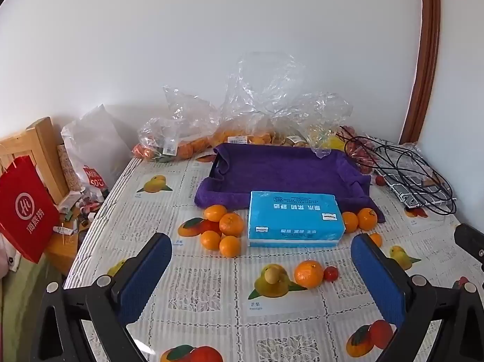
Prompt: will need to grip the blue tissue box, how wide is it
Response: 9.4 centimetres

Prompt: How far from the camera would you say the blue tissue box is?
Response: 32.4 centimetres

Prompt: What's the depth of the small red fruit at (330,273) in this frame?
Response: 29.1 centimetres

